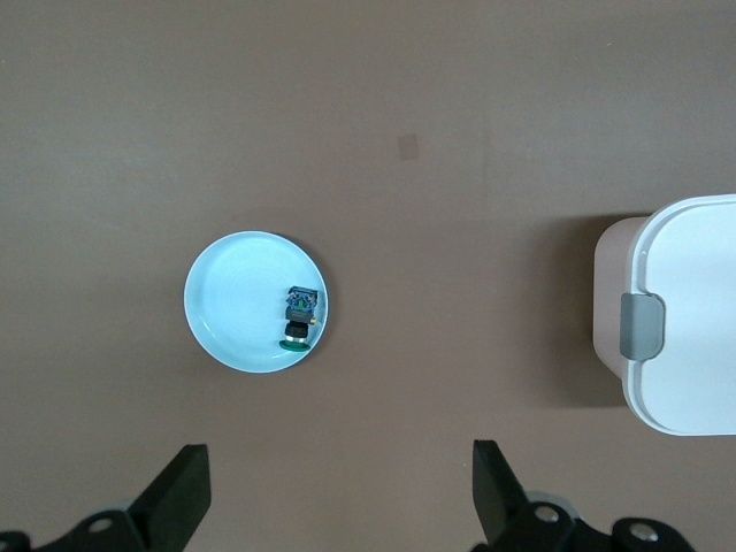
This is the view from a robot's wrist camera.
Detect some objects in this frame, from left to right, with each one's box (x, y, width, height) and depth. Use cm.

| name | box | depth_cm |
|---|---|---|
| light blue plate | [184, 231, 144, 142] | 57.8 |
| small toy figure | [279, 286, 38, 66] | 55.6 |
| white plastic container | [593, 194, 143, 242] | 41.7 |

